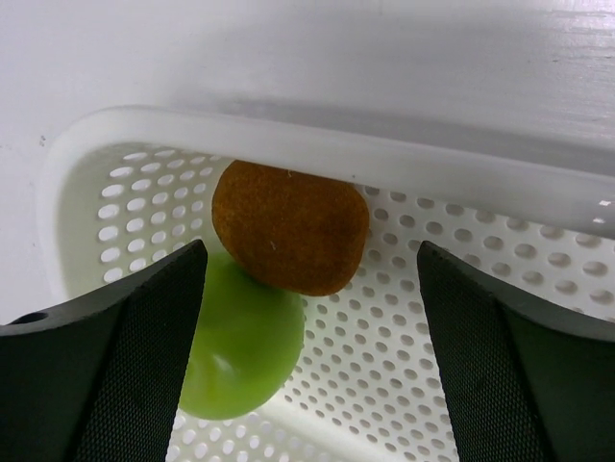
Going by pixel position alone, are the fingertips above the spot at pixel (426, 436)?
Yes.
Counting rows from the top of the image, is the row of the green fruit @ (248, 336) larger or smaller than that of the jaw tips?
The row number is larger for the green fruit @ (248, 336).
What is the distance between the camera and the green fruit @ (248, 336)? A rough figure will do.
Roughly 6 inches.
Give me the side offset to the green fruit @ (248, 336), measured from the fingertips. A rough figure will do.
1 inch left.
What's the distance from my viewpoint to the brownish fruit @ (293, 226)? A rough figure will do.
Roughly 5 inches.
